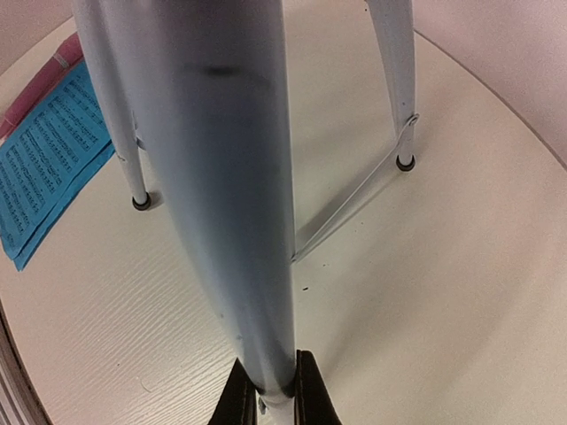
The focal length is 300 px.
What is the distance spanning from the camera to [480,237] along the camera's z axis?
269 mm

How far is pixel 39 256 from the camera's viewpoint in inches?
11.49

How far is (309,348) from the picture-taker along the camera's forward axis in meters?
0.248

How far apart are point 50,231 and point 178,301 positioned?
19.8 centimetres

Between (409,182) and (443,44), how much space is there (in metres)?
0.271

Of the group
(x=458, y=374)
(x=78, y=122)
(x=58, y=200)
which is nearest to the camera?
(x=458, y=374)

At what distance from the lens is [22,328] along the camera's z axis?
0.262 metres

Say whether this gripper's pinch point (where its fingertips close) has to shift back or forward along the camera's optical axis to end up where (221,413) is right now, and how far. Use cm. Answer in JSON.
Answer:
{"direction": "back", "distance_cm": 3.2}

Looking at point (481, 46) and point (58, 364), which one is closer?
point (58, 364)

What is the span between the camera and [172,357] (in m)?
0.251

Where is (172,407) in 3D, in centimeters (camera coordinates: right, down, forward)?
(-9.8, 18.2, 23.4)

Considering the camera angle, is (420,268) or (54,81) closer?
(420,268)

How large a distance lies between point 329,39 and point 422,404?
45.0 centimetres

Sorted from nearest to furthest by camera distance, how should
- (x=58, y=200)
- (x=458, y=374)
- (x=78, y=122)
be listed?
(x=458, y=374) → (x=58, y=200) → (x=78, y=122)

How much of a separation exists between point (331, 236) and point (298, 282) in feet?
0.173

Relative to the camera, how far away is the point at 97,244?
0.293 m

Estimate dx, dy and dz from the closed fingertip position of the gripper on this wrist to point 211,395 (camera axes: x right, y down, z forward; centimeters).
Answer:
(-5.9, 11.3, 14.4)

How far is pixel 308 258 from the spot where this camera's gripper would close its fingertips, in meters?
0.184

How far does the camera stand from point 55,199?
313 mm

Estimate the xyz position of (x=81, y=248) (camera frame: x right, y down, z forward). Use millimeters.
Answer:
(-219, 40, 292)

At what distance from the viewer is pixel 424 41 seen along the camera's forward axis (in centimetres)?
37.0

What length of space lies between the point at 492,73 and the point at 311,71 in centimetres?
27.2

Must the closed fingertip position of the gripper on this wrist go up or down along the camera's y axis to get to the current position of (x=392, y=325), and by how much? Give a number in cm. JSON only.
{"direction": "down", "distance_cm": 4.9}

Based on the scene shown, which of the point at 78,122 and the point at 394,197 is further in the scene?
the point at 78,122

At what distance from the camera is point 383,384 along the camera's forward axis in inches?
9.11

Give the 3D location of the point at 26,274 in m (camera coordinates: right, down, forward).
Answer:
(-0.313, 0.076, 0.285)
